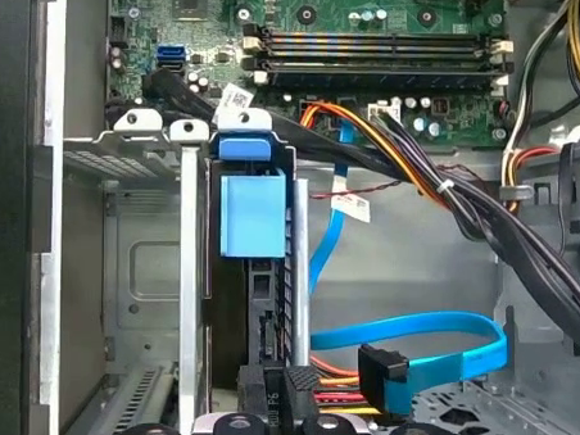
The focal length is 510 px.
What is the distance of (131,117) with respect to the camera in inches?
6.28

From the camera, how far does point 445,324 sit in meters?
0.20

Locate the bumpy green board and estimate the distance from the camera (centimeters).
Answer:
(348, 8), 31.1 centimeters

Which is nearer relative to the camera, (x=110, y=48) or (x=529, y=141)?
(x=110, y=48)

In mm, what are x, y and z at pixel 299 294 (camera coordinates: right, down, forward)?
(3, 26, 173)

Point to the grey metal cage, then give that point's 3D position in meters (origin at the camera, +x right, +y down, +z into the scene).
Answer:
(144,279), at (-0.090, 0.038, 0.308)

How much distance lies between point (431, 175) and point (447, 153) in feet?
0.24

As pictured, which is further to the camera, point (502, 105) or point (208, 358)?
point (502, 105)

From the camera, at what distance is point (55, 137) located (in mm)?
146

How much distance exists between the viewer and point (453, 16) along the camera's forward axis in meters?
0.32

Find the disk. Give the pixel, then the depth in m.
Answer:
(252,216), 0.163 m

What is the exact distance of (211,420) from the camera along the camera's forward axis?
0.395ft

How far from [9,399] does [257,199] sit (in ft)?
0.30

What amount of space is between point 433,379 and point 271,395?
4.9 centimetres

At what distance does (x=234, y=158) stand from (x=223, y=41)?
0.17 meters

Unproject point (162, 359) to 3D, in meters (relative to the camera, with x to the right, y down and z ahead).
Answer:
(-0.078, 0.087, 0.307)

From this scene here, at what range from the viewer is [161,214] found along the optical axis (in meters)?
0.31

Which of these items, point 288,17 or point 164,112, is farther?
point 288,17

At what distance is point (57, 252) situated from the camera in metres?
0.15

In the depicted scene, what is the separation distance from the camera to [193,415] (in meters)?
0.16
